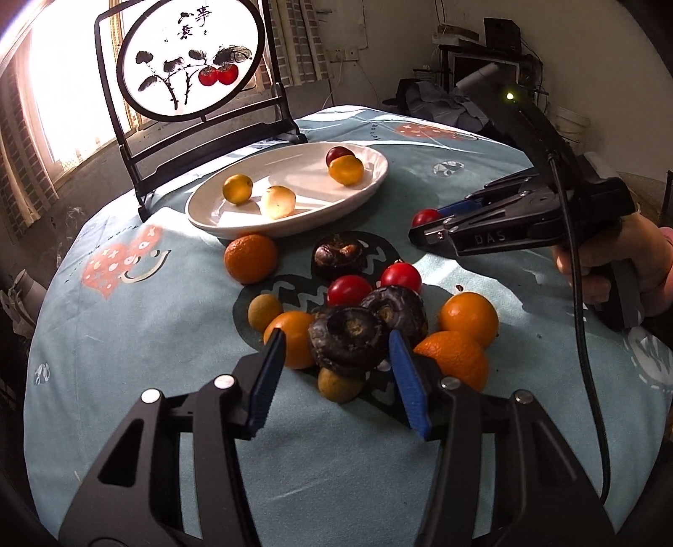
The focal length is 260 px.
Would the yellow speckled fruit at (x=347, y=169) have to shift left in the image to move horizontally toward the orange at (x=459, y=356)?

no

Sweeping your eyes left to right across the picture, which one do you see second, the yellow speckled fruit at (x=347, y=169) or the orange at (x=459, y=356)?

the orange

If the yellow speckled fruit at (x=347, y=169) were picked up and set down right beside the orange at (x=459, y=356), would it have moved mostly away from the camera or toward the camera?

toward the camera

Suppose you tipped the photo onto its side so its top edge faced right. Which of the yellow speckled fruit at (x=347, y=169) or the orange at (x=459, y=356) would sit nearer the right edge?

the yellow speckled fruit

